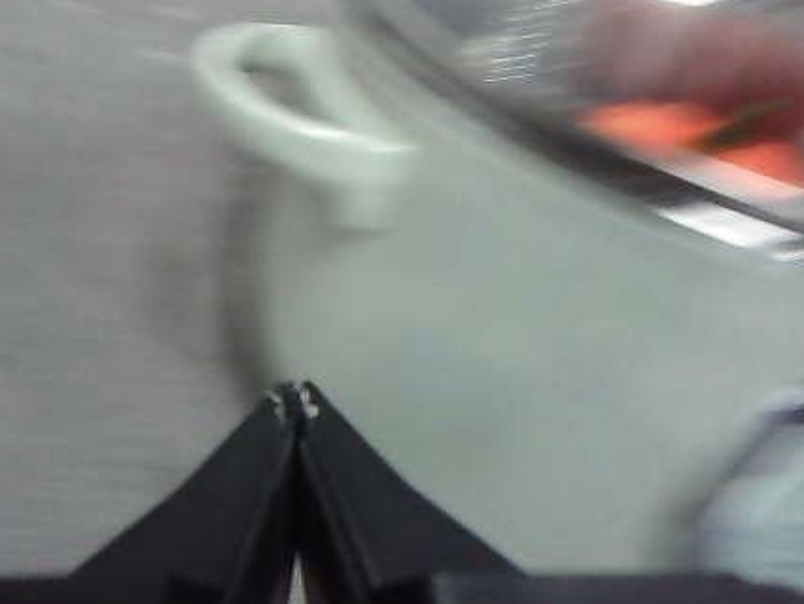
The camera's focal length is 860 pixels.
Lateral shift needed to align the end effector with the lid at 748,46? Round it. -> 14 cm to the right or so.
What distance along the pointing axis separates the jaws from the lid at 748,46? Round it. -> 16 cm in the pointing direction.
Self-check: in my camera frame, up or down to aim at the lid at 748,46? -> Up in the wrist-cam view.
